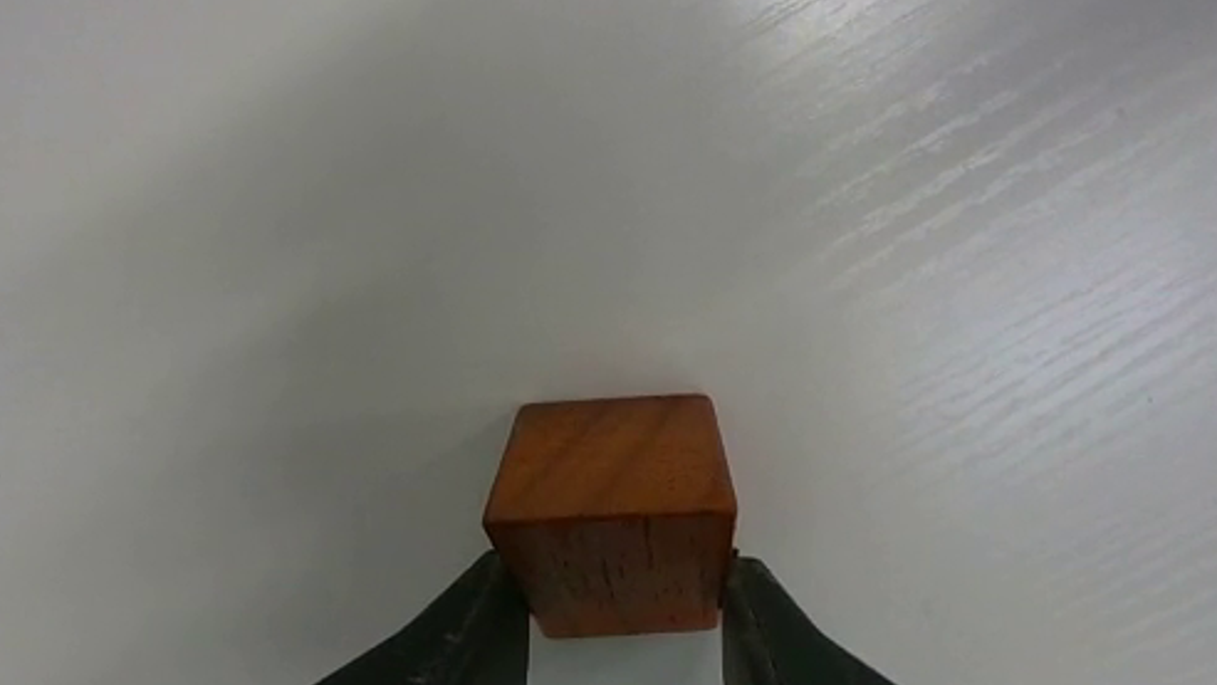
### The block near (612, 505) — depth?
Depth: 122 millimeters.

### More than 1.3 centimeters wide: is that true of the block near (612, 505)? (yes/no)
yes

